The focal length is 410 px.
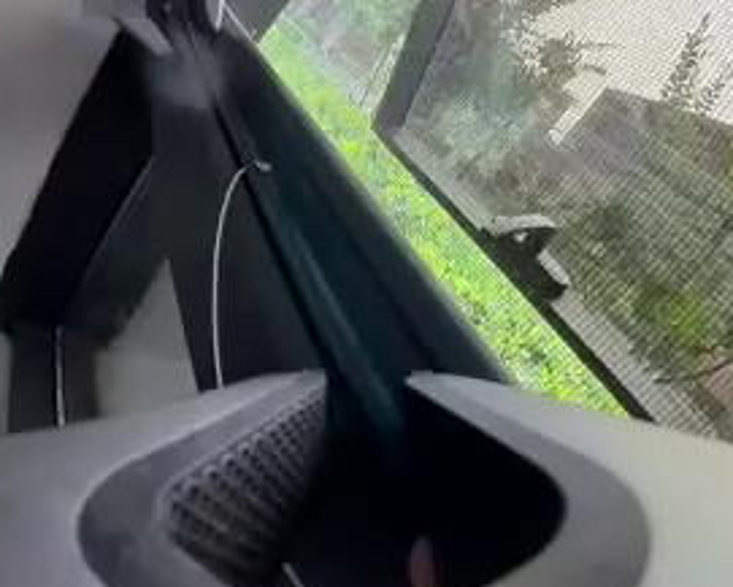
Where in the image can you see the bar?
(271, 209)

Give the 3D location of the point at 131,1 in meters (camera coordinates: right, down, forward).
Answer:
(-0.152, -0.175, 0.194)

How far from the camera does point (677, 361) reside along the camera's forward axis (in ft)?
1.18

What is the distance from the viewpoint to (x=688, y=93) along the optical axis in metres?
0.30

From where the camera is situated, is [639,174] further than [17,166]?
No

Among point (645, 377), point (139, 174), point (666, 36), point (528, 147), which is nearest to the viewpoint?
point (666, 36)

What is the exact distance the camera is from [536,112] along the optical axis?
0.43 meters

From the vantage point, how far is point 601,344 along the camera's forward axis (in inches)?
16.03

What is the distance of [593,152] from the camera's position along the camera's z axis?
39.2 cm

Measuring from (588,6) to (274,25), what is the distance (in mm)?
391

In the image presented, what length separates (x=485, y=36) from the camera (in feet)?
1.52

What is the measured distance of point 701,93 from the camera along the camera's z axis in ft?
0.94

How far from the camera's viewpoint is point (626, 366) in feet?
1.28

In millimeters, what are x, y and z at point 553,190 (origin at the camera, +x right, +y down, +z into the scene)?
(215, -110, 441)

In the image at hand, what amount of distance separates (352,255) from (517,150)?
0.42m

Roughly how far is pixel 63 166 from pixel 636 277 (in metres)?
0.71

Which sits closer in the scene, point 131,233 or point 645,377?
point 645,377

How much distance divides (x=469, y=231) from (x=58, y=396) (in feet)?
2.35
